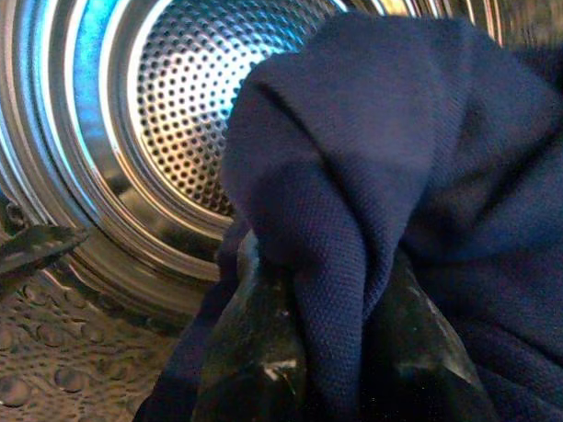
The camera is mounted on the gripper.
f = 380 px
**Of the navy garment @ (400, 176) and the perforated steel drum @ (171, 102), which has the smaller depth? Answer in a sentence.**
Of the navy garment @ (400, 176) and the perforated steel drum @ (171, 102), the one in front from the camera's view is the navy garment.

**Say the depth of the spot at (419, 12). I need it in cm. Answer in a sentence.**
In camera coordinates, the spot at (419, 12) has a depth of 47.4 cm.

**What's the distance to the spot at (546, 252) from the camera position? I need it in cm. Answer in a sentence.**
The z-distance from the camera to the spot at (546, 252) is 7.9 cm.

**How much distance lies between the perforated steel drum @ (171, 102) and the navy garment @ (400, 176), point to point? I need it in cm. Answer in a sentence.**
Going straight from the perforated steel drum @ (171, 102) to the navy garment @ (400, 176) covers 46.6 cm.

